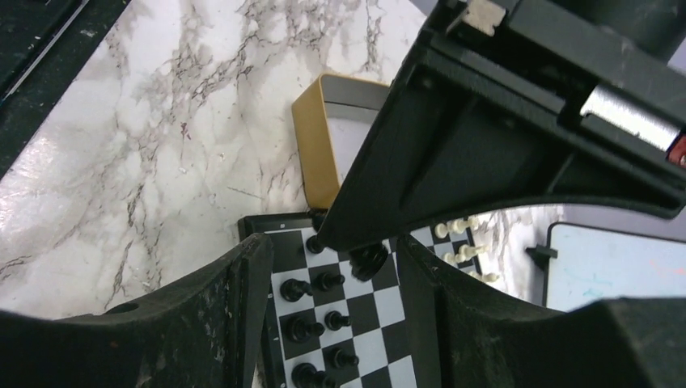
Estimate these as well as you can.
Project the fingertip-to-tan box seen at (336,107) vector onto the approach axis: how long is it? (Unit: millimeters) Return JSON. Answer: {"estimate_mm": 228}
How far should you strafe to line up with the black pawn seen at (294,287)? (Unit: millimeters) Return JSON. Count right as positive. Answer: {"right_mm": -33}
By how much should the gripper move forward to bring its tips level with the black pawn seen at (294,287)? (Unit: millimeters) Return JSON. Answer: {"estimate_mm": 37}
